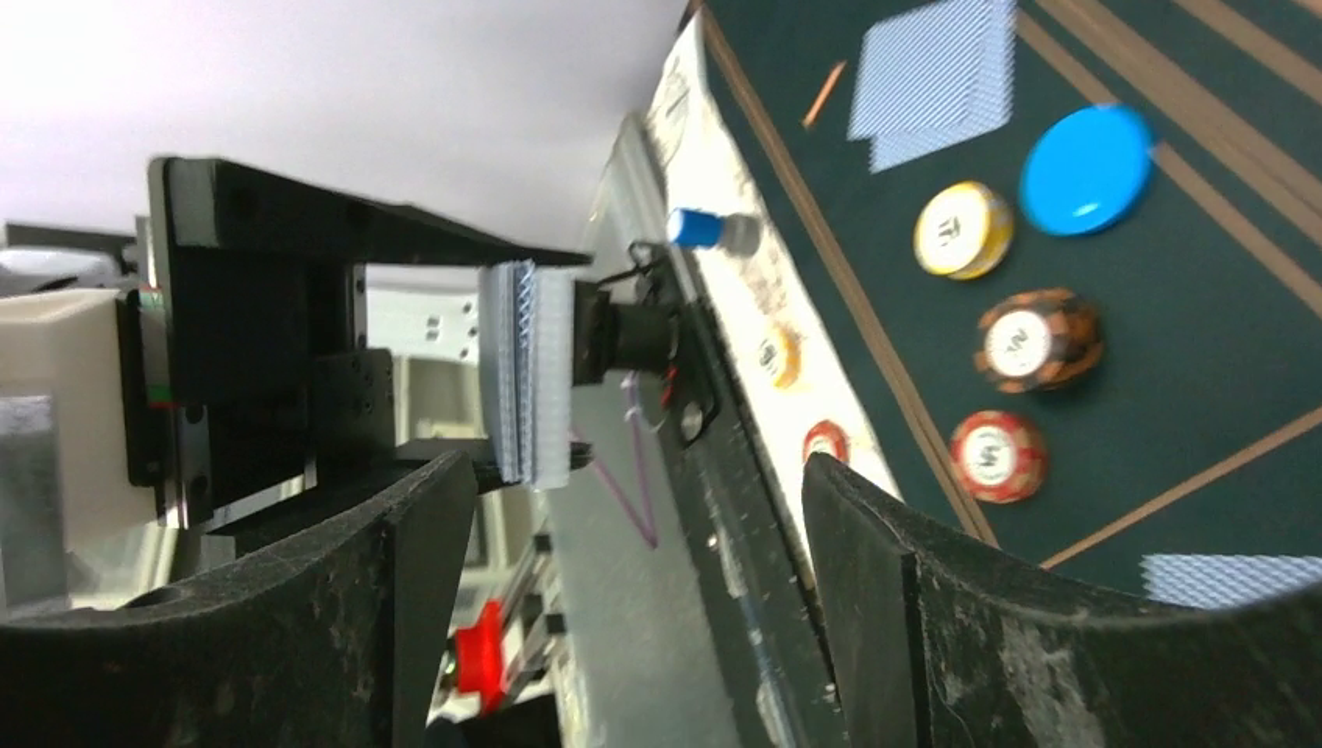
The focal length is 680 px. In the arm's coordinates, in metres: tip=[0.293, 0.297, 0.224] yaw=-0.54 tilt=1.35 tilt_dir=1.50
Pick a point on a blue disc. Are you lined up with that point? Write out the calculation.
Blue disc: pixel (1090, 162)
Going straight down, the gripper lands at: (1177, 473)
Offset right in the picture ≈ -0.009 m
Offset up in the picture ≈ 0.123 m
Picture right, in the arm's axes = (cos(yaw), sin(yaw)) = (cos(-0.54), sin(-0.54)) = (0.858, -0.514)
Picture up, in the arm's axes = (-sin(yaw), cos(yaw)) = (0.514, 0.858)
Move = offset right × picture right + offset up × picture up = -0.009 × (0.858, -0.514) + 0.123 × (0.514, 0.858) = (0.056, 0.110) m
Target = tip + move = (0.293, 0.297) + (0.056, 0.110) = (0.349, 0.407) m
Distance to move = √(0.056² + 0.110²) = 0.123 m
Lined up (within 0.02 m)? 0.123 ≥ 0.02, so no
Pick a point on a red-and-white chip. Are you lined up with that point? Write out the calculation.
Red-and-white chip: pixel (998, 448)
Going straight down, the gripper lands at: (1177, 473)
Offset right in the picture ≈ -0.064 m
Offset up in the picture ≈ 0.014 m
Picture right, in the arm's axes = (cos(yaw), sin(yaw)) = (cos(-0.54), sin(-0.54)) = (0.858, -0.514)
Picture up, in the arm's axes = (-sin(yaw), cos(yaw)) = (0.514, 0.858)
Move = offset right × picture right + offset up × picture up = -0.064 × (0.858, -0.514) + 0.014 × (0.514, 0.858) = (-0.048, 0.045) m
Target = tip + move = (0.293, 0.297) + (-0.048, 0.045) = (0.245, 0.342) m
Distance to move = √((-0.048)² + 0.045²) = 0.066 m
Lined up (within 0.02 m)? 0.066 ≥ 0.02, so no
